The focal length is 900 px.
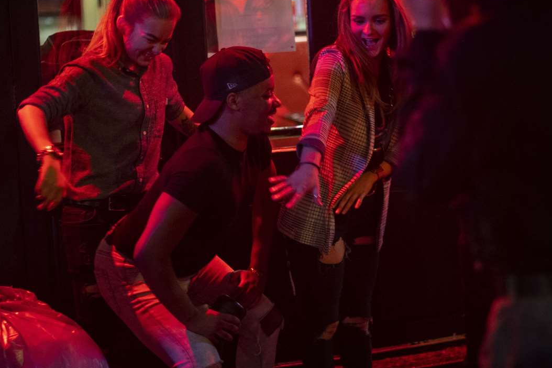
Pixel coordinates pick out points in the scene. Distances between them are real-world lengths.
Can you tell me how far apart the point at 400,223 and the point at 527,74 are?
3506 millimetres

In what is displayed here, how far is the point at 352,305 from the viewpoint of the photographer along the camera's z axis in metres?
4.15

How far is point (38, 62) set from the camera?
4648 mm

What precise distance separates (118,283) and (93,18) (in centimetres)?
179

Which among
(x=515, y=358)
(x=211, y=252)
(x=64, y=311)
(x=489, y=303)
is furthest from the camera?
(x=64, y=311)

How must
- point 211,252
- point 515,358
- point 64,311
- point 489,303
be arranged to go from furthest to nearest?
point 64,311, point 211,252, point 489,303, point 515,358

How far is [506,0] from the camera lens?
1812mm

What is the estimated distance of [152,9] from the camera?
3.99 meters

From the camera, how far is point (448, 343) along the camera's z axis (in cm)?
536

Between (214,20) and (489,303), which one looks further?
(214,20)

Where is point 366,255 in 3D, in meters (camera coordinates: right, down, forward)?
(0.42, 0.33, 4.14)

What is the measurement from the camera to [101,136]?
13.6 ft

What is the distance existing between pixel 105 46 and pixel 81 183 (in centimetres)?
64

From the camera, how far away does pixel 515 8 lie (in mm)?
1794

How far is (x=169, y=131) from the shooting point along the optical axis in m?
4.78

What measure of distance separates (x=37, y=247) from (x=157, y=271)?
1.59m

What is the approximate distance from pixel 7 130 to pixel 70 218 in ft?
2.53

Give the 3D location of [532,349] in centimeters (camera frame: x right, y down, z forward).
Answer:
(50, 32, 175)

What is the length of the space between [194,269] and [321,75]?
1.04 m

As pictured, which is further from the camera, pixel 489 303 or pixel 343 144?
pixel 343 144

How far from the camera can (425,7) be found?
2122 mm

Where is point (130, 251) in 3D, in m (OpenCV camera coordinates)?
(-0.58, 0.27, 3.59)

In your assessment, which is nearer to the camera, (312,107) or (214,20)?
(312,107)
